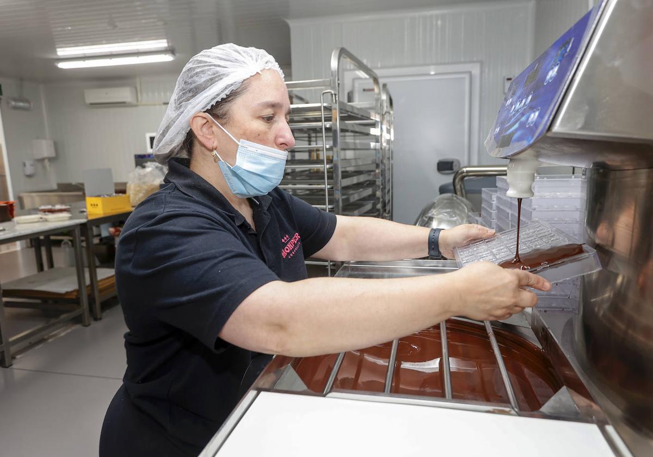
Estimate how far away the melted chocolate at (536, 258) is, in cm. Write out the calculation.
Edge pixels: (502, 267), (583, 245)
Physical size ≈ 15.9 cm
Size in the image = √((583 − 502)² + (267 − 245)²) = 84 px
Focal length ≈ 420 px
Depth = focal length × physical size ÷ size in the image = 420 × 15.9 ÷ 84 = 79.5 cm
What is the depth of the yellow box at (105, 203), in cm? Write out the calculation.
Edge pixels: (85, 207), (130, 203)
Physical size ≈ 39.1 cm
Size in the image = √((130 − 85)² + (207 − 203)²) = 45 px
Depth = focal length × physical size ÷ size in the image = 420 × 39.1 ÷ 45 = 364.9 cm
